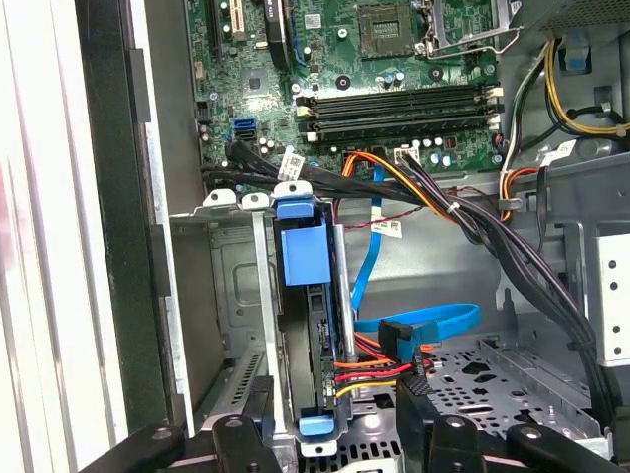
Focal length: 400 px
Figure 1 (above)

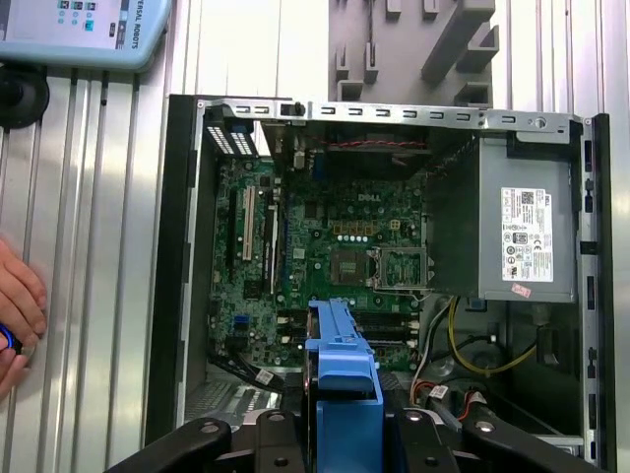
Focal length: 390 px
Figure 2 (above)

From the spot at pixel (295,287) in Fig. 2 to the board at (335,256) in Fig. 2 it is 0.059 metres.
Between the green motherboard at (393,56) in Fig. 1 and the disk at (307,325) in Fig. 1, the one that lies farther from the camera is the green motherboard.
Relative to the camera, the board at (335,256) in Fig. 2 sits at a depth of 0.459 metres.
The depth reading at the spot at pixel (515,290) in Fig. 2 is 0.318 metres.
